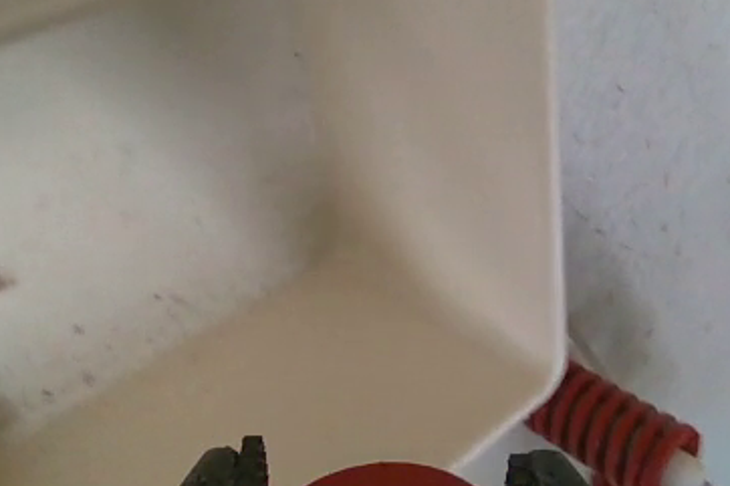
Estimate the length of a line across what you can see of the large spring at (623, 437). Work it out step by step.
Actual size ≈ 3.0 cm
Opposite edges: (600, 479), (644, 402)
Apparent size = √((644 − 600)² + (479 − 402)²) = 89 px
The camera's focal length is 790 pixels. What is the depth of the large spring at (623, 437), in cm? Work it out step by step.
Depth = focal length × actual size ÷ apparent size = 790 × 3.0 ÷ 89 = 26.6 cm
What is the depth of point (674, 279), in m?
0.354
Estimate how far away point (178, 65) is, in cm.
16.2
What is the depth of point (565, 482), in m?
0.078
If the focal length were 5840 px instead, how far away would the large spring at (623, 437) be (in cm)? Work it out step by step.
Depth = focal length × actual size ÷ apparent size = 5840 × 3.0 ÷ 89 = 196.9 cm
